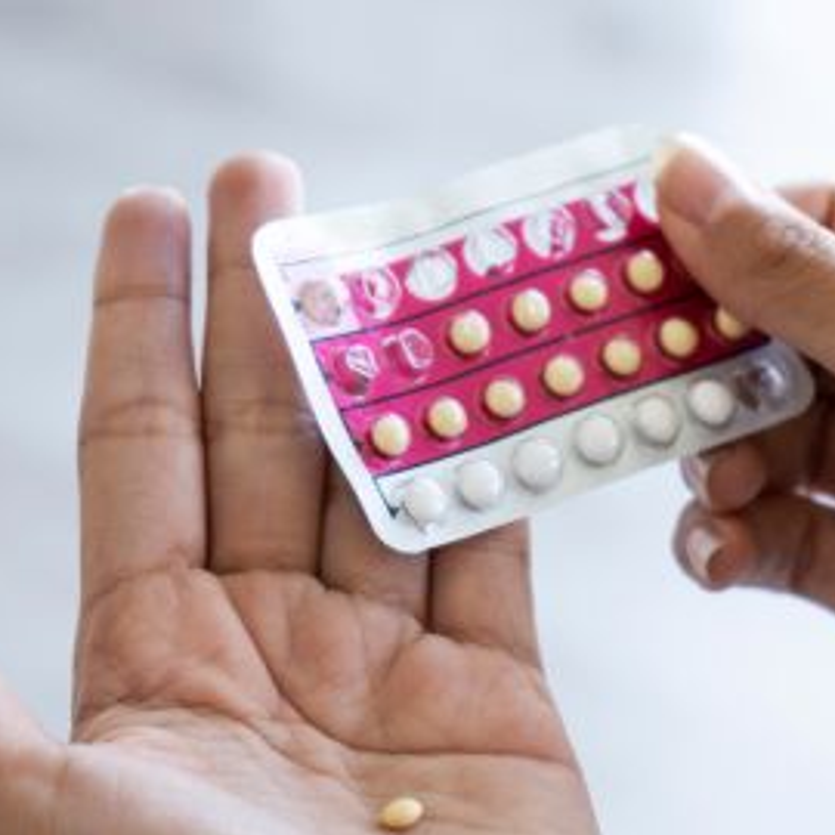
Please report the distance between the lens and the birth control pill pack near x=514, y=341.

513 millimetres

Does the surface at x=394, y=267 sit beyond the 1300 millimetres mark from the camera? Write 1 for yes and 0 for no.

0

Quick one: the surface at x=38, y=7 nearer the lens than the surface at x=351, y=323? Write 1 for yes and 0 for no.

0

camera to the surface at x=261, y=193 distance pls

514 millimetres

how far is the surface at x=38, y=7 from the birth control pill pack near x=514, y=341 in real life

205 millimetres

